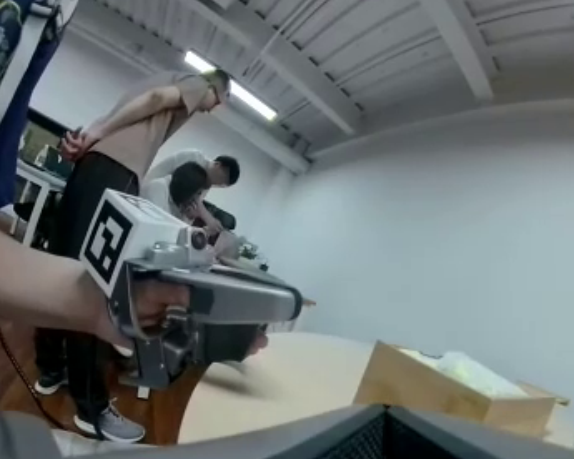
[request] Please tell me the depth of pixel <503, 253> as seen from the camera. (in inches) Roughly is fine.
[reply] It's about 39 inches away.
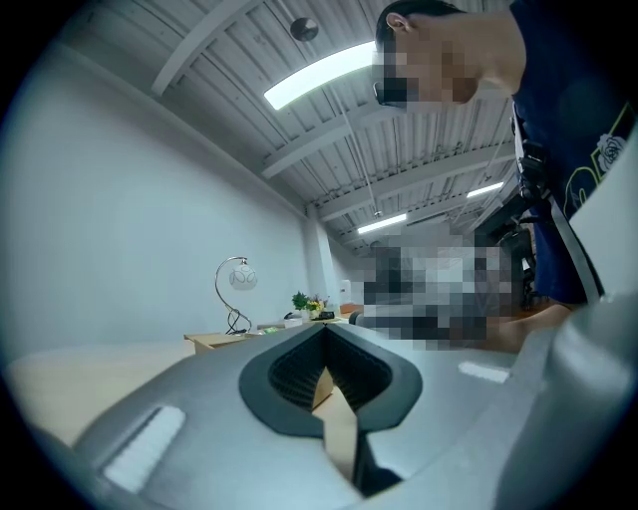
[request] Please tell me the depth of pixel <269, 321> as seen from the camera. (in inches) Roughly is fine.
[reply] It's about 58 inches away.
